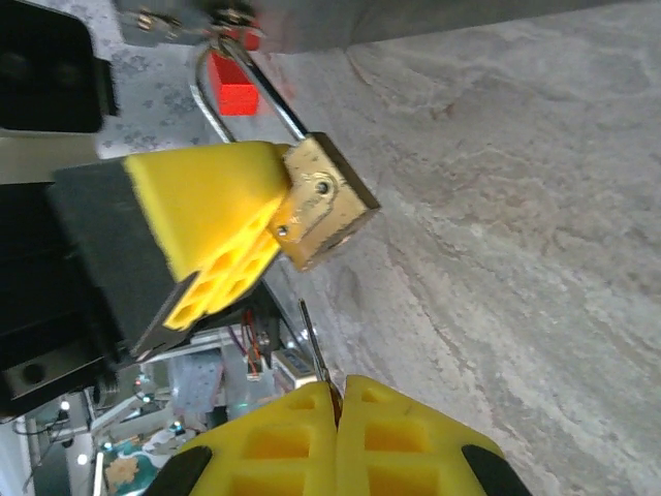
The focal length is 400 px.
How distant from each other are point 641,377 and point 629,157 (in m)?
0.046

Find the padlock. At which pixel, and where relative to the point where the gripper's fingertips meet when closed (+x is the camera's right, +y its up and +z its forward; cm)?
(322, 207), offset (-0.3, 4.5, -0.2)

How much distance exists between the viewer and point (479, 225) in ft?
0.398

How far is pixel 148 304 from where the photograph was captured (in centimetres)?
9.1

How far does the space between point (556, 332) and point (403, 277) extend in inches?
2.73

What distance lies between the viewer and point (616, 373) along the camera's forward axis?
8.8 centimetres

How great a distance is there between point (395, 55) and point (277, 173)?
8.4cm

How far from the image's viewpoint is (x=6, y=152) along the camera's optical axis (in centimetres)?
12.3

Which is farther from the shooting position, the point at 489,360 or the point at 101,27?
the point at 101,27

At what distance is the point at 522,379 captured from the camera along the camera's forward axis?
4.46 inches

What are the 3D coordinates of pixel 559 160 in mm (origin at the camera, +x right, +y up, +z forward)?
(53, 20, 94)

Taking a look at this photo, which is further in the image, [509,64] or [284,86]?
[284,86]

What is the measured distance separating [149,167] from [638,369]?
0.368 ft

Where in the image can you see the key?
(312, 346)

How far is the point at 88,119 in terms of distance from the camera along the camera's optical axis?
0.473 ft

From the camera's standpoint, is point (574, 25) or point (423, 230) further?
point (423, 230)

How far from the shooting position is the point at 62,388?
11.2 cm

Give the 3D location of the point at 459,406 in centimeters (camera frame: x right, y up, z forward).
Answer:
(4.4, -5.6, 14.1)

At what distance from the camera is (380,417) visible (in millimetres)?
72
